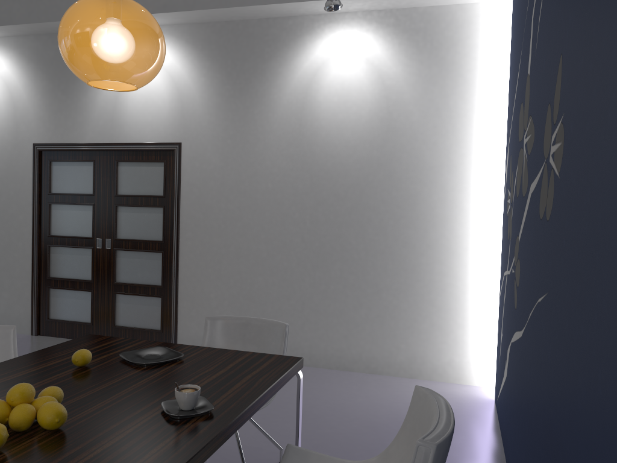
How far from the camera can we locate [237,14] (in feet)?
16.0

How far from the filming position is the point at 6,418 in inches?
60.2

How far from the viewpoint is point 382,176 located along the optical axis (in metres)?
4.69

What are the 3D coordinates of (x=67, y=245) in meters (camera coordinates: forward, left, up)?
(5.63, 2.54, -0.14)

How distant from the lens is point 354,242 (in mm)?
4770

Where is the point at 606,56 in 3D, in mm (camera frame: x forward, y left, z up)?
(1254, -699, 409)

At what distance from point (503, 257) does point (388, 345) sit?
134cm

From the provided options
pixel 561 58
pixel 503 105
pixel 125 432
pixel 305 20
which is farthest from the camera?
pixel 305 20

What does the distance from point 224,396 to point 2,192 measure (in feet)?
16.8

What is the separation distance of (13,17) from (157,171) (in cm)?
212

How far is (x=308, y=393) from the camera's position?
421cm

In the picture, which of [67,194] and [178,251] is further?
[67,194]

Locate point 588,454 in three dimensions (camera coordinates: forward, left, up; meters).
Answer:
(1.26, -0.66, -0.53)

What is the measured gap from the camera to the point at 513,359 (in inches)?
118

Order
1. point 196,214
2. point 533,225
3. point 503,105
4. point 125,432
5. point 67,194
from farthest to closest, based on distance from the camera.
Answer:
point 67,194 → point 196,214 → point 503,105 → point 533,225 → point 125,432

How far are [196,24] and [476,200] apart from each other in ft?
10.2

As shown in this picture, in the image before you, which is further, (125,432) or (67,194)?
(67,194)

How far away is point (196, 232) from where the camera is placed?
5193 millimetres

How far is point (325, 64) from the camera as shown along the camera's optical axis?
480 cm

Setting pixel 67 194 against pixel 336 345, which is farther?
pixel 67 194

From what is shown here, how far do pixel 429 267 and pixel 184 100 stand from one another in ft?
9.22

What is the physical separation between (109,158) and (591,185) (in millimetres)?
4982

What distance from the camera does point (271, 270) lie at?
4.99 m
